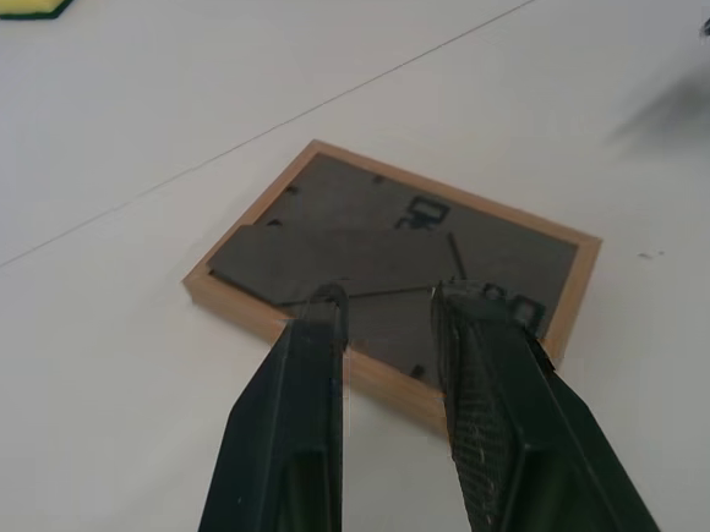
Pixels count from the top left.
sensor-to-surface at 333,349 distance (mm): 75
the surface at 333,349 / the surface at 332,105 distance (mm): 285
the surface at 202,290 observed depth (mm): 215
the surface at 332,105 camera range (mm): 331
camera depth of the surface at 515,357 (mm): 69
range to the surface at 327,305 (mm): 87
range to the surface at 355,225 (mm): 234
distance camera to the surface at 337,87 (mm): 343
